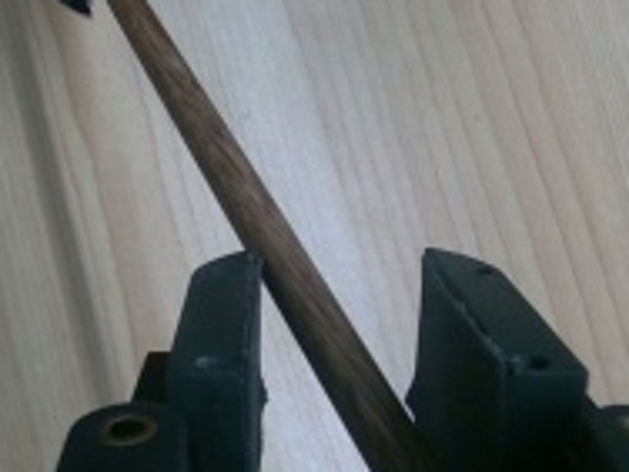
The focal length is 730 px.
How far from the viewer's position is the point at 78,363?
0.180 meters

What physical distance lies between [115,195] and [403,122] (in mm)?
86

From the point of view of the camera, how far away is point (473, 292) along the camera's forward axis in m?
0.091

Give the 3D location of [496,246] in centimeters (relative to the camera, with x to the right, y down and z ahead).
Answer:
(5.4, 0.3, 21.9)

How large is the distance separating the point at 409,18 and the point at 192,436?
0.180 m

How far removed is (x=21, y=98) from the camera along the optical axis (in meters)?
0.189

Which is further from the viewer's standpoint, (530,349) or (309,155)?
(309,155)

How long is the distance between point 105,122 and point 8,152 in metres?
0.026

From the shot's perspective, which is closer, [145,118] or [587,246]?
[145,118]

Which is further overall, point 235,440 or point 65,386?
point 65,386

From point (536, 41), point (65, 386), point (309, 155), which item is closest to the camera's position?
point (65, 386)

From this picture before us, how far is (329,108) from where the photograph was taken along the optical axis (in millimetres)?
213

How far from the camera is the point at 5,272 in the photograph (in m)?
0.179

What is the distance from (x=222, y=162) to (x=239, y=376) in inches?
2.24

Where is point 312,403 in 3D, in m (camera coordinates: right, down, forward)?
(-0.001, 0.045, 0.194)

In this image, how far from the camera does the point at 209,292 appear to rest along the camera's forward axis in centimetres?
9.1

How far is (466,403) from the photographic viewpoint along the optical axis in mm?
84

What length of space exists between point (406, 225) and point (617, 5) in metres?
0.110

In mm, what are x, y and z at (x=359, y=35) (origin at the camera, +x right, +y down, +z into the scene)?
(13, -59, 220)

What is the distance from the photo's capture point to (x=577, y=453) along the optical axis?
0.076m

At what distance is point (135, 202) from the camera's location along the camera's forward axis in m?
0.192

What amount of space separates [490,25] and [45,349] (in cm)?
16.4

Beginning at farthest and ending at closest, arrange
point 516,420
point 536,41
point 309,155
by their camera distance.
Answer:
point 536,41
point 309,155
point 516,420
